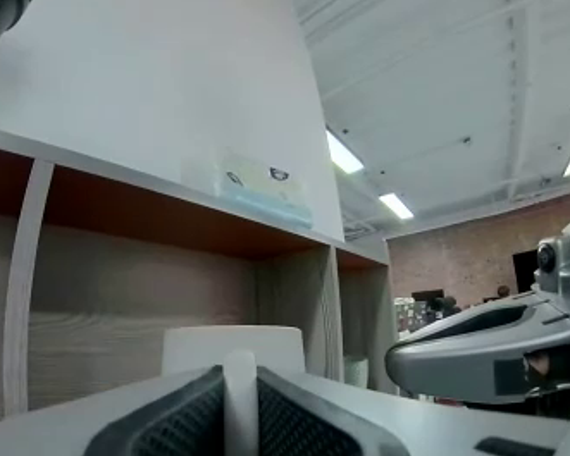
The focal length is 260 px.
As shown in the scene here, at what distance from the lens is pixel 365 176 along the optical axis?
349.7 centimetres

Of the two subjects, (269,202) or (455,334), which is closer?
(455,334)

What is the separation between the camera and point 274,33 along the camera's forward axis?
2.407 feet

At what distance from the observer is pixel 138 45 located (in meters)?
0.317

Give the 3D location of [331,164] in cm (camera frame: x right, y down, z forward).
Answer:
(13.7, -18.5, 75.7)

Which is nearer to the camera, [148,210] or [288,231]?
[148,210]

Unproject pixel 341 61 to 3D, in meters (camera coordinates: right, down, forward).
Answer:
(0.467, -1.269, 1.830)

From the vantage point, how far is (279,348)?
0.122 meters

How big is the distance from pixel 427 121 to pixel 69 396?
3.100 metres

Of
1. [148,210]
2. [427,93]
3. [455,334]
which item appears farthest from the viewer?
[427,93]

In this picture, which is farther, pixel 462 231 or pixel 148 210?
pixel 462 231

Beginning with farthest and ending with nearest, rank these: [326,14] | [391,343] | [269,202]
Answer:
1. [326,14]
2. [391,343]
3. [269,202]

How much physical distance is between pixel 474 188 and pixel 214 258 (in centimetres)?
467.1

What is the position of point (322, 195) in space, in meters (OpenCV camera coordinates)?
(0.096, -0.082, 0.657)

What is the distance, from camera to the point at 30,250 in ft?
0.288

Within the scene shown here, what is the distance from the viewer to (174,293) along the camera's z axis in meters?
0.283

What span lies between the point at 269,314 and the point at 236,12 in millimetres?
755

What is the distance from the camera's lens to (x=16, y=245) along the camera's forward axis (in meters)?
0.083

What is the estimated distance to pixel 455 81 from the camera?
6.472ft

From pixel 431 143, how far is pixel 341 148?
4.652ft

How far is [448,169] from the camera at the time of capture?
3315mm

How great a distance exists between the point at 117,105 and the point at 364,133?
273.4cm

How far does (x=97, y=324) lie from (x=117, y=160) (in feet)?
0.612
